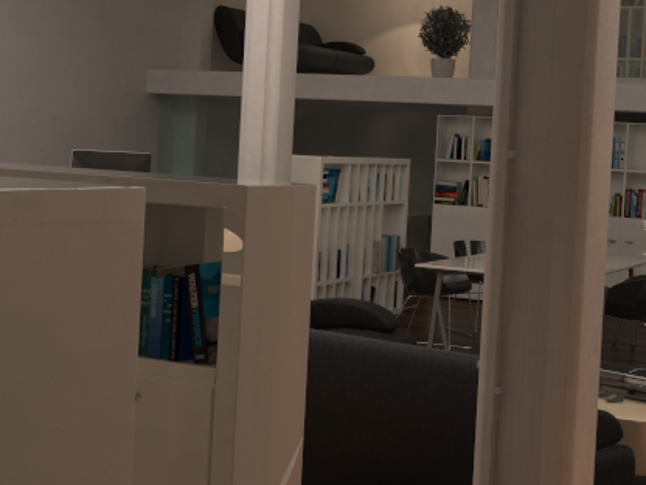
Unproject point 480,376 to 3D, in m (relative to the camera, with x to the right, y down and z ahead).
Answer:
(0.64, 0.55, 5.68)

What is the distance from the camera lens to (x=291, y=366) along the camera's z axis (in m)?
5.14

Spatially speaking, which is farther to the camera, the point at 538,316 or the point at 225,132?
the point at 225,132

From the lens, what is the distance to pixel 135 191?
411cm

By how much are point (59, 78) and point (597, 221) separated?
13.8m

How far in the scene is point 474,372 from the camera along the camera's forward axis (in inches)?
247

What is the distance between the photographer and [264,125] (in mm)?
13206

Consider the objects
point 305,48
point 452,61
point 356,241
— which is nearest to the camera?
point 356,241

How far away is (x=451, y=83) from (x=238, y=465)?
1378cm

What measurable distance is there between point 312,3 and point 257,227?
2000 cm

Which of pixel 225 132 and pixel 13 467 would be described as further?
pixel 225 132

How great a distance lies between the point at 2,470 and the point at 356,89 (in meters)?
15.4

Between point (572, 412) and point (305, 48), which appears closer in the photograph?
point (572, 412)

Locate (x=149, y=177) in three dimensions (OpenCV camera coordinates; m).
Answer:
(-0.62, -0.23, 4.95)

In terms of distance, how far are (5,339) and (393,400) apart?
10.4 feet

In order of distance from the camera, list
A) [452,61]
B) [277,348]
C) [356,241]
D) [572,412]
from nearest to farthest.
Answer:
[277,348] < [572,412] < [356,241] < [452,61]

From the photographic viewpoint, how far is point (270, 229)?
193 inches

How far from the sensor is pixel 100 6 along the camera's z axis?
1906 cm

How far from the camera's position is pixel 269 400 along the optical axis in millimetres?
5003

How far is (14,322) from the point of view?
3.65 meters

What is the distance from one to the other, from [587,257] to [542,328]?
1.10ft

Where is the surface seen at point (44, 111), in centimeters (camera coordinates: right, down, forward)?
(-370, -174, 1814)

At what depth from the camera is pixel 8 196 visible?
11.7ft
